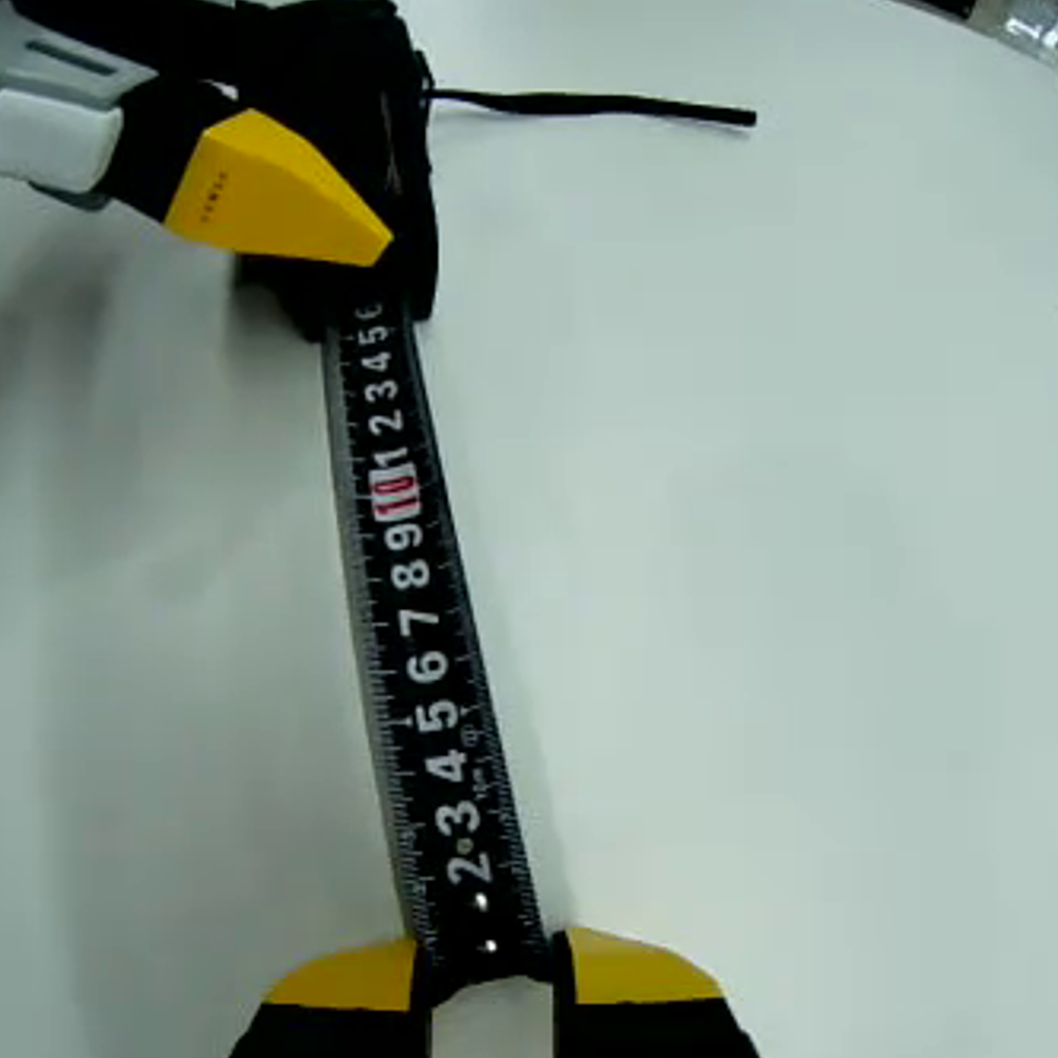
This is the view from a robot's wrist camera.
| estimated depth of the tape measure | 11.6 cm |
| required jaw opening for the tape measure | 2.2 cm |
